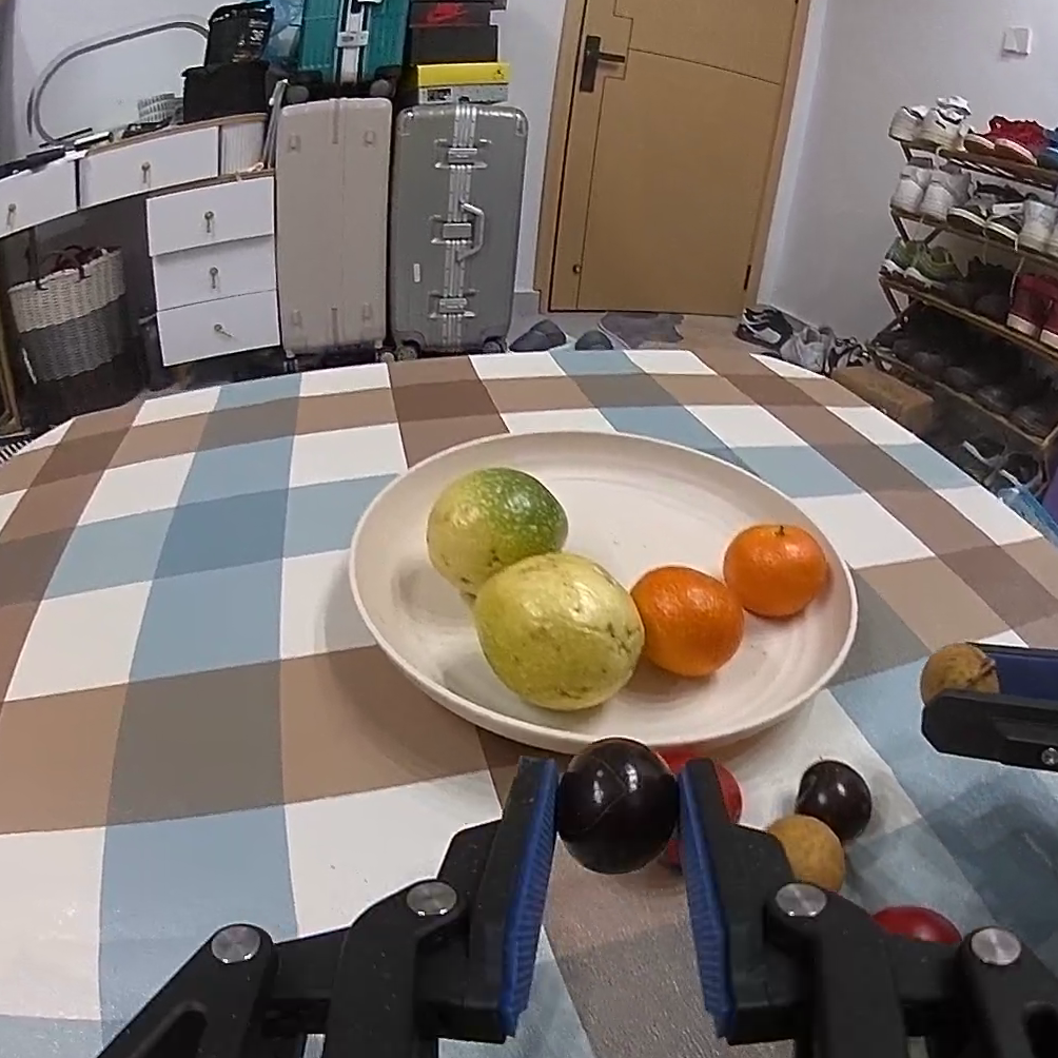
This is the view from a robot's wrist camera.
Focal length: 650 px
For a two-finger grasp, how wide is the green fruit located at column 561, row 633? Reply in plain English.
Somewhere near 5.7 cm.

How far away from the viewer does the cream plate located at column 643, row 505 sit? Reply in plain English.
38.4 cm or so.

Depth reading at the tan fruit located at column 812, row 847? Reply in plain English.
Looks like 19.0 cm.

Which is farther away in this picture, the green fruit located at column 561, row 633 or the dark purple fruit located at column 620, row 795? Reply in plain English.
The green fruit is the farther one.

